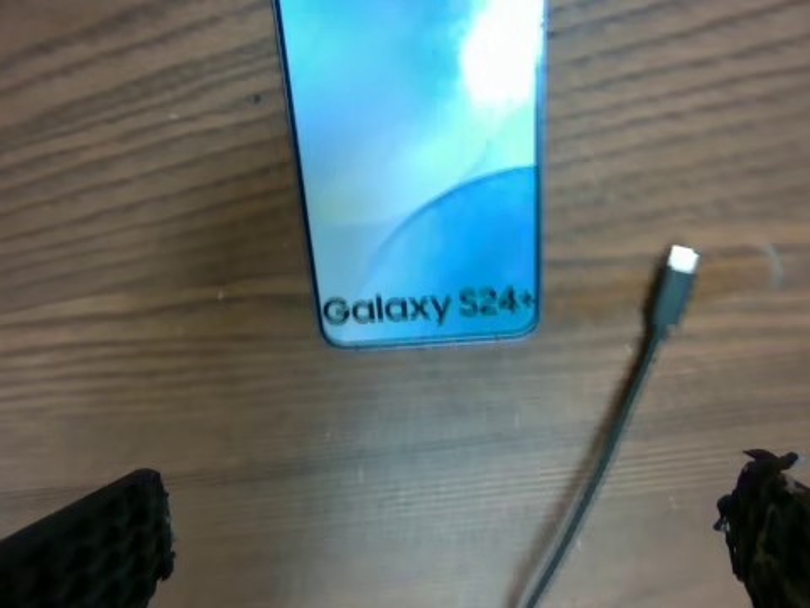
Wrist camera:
Operator: how far do my fingers have to go to hit the phone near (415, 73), each way
Robot: 0.4 cm to the left, 6.3 cm up and 10.0 cm forward
